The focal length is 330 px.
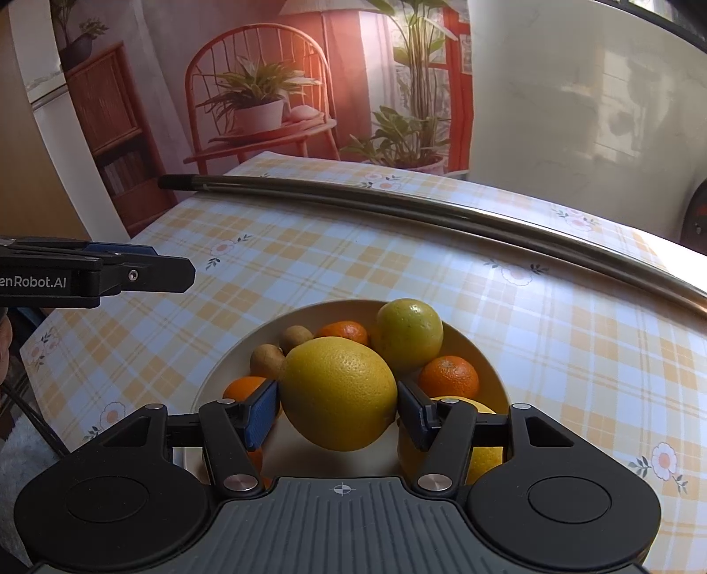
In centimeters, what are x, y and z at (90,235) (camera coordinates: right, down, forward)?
(-82.1, -24.1, 84.3)

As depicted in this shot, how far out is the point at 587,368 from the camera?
208 millimetres

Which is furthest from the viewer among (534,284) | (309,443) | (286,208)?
(286,208)

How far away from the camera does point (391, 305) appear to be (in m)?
0.217

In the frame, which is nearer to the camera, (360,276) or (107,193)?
(360,276)

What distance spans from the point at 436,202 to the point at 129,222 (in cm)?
95.5

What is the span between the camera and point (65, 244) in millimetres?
156

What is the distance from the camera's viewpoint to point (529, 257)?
302 millimetres

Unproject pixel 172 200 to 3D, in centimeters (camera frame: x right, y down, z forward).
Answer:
(-51.2, -33.2, 88.1)

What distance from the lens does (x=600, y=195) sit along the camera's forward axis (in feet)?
3.338

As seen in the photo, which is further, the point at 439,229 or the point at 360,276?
the point at 439,229

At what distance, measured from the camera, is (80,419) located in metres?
0.227

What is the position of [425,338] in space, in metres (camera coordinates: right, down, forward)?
(0.054, 0.019, 0.203)

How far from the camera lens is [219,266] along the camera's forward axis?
0.349 metres

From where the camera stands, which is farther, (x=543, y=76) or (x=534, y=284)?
(x=543, y=76)

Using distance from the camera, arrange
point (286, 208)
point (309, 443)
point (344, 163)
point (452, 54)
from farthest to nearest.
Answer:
1. point (452, 54)
2. point (344, 163)
3. point (286, 208)
4. point (309, 443)

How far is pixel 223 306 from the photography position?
0.996ft

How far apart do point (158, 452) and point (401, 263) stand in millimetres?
286

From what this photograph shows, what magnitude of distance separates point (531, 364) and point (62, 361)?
0.476 m

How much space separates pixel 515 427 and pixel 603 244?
1.260ft

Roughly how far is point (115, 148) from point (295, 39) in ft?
1.933

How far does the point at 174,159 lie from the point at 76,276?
2.972 ft

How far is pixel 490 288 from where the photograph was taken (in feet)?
0.925
